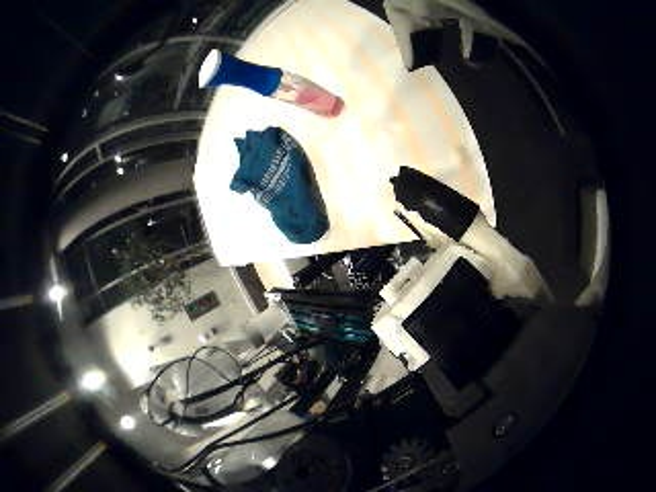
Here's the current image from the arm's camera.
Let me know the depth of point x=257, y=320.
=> 45.8 centimetres, roughly.
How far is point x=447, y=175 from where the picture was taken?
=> Point x=447, y=175 sits about 19.3 centimetres away.
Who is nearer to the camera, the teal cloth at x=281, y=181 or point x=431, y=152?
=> Point x=431, y=152 is nearer the lens.
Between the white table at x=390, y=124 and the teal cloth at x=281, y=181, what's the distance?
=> ~28.0 centimetres
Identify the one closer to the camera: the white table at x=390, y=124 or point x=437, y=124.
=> Point x=437, y=124, by the look of it.
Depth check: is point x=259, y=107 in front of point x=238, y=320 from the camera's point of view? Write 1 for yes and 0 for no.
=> 1
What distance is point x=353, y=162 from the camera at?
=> Estimated at 28.3 centimetres.
